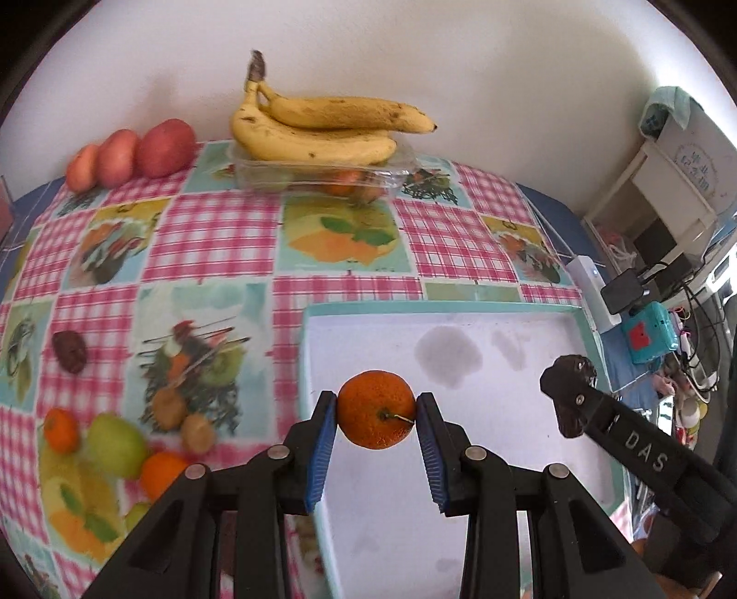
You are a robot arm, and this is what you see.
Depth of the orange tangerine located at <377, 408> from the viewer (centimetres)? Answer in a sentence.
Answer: The camera is 11.2cm from the orange tangerine located at <377, 408>.
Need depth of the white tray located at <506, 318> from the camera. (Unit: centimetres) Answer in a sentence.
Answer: The white tray located at <506, 318> sits about 24.6cm away.
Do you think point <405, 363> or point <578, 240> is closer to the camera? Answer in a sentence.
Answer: The closer one is point <405, 363>.
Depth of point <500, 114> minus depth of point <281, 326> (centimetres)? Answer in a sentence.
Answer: Point <500, 114> sits 11.5cm further back.
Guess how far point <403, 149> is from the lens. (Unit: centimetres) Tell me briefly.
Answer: Roughly 26.3cm from the viewpoint.
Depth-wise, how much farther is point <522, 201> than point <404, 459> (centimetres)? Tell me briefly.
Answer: Close to 21.8cm.
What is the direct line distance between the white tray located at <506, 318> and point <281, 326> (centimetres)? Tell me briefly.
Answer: Just about 19.9cm.
